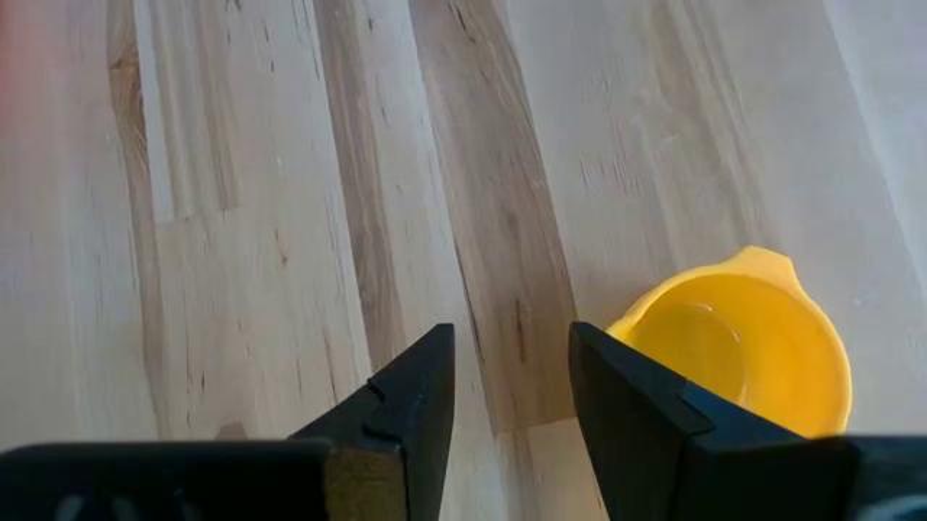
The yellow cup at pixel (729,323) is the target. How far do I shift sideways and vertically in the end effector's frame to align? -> Right by 9.0 centimetres; down by 3.2 centimetres
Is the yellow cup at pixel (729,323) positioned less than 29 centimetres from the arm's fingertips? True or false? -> True
